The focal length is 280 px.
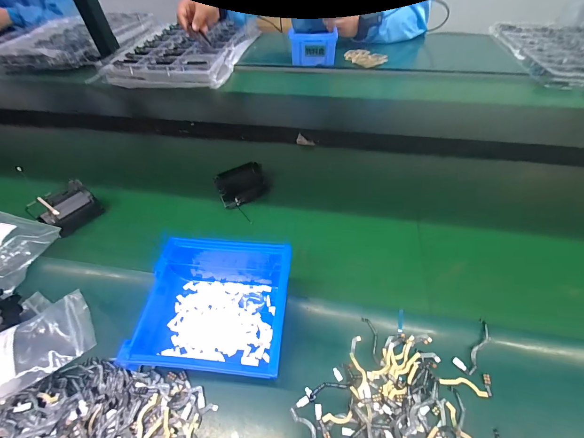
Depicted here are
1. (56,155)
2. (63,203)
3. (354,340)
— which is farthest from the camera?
(56,155)

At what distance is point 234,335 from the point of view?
273mm

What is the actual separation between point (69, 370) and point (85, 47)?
944 millimetres

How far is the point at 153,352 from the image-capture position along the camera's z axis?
25.7 centimetres

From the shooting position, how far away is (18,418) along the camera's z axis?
0.744ft

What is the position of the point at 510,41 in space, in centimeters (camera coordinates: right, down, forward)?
(60.4, -49.0, 77.1)

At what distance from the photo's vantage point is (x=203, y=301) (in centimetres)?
29.6

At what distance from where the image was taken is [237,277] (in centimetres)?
31.1

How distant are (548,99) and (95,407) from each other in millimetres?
959

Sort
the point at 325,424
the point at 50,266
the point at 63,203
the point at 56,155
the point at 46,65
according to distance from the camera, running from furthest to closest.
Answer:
1. the point at 46,65
2. the point at 56,155
3. the point at 63,203
4. the point at 50,266
5. the point at 325,424

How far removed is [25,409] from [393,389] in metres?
0.310

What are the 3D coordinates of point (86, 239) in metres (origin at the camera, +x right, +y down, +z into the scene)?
(-0.279, 0.028, 0.380)

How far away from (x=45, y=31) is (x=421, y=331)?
1.413 metres

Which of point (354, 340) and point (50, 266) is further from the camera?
point (50, 266)

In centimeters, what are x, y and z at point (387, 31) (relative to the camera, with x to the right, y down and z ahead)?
(28.3, -55.6, 82.6)

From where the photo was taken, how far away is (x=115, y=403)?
0.239 meters

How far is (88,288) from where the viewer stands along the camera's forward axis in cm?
31.4

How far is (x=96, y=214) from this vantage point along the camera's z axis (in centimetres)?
39.7

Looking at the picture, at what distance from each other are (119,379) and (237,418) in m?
0.113

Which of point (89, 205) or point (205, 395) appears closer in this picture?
point (205, 395)

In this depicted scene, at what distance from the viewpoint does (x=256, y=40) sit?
936 mm

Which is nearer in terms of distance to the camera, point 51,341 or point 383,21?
point 51,341

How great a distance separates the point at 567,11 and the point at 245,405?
5.028ft
